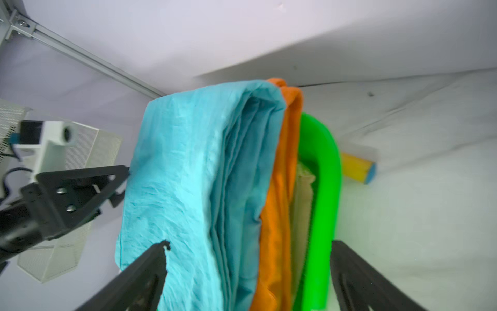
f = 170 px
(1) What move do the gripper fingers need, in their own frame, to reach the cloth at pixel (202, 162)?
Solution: 3.6 cm left, 1.9 cm up and 6.1 cm forward to get there.
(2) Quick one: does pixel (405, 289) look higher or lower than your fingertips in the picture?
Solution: In the picture, pixel (405, 289) appears lower than the fingertips.
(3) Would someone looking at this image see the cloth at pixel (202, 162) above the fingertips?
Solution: Yes.
